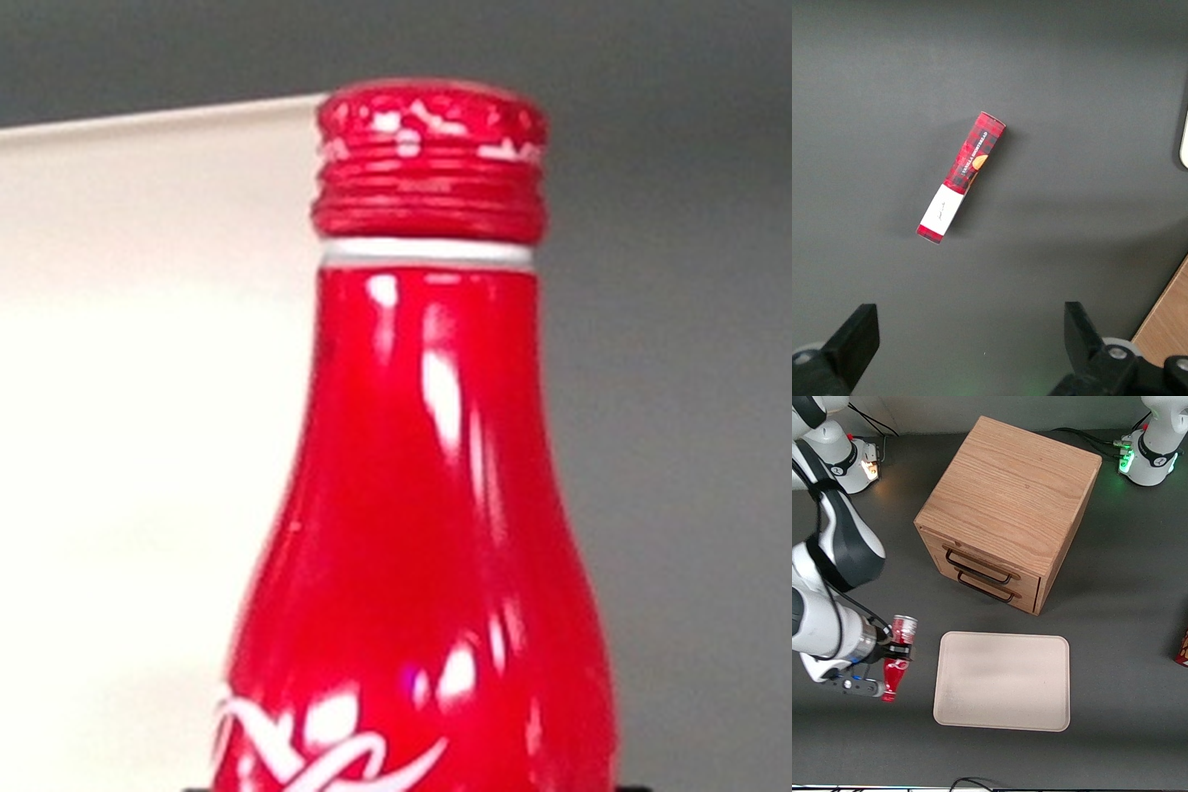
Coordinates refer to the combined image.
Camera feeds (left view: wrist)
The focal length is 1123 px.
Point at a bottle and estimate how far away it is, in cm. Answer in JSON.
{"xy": [416, 691], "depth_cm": 11.5}
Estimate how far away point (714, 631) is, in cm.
40.0
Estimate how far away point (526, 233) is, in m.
0.124
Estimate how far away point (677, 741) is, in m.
0.409
